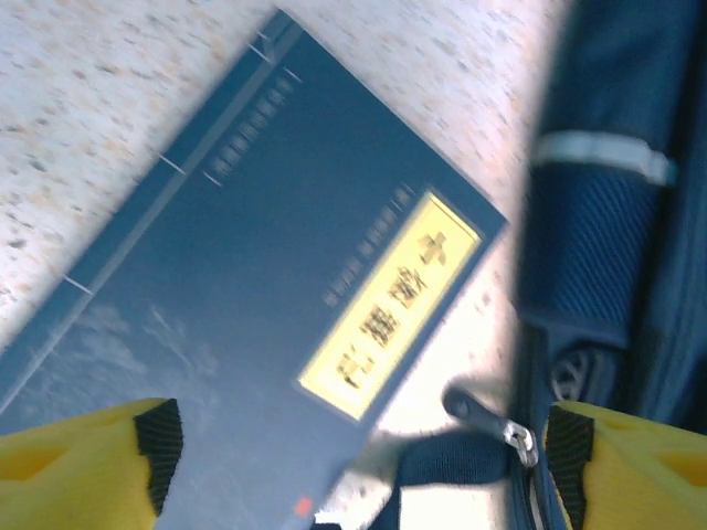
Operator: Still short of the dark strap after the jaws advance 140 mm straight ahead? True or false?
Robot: false
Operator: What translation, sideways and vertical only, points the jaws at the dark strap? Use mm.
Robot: right: 57 and down: 101
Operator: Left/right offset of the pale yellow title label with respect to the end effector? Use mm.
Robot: right: 14
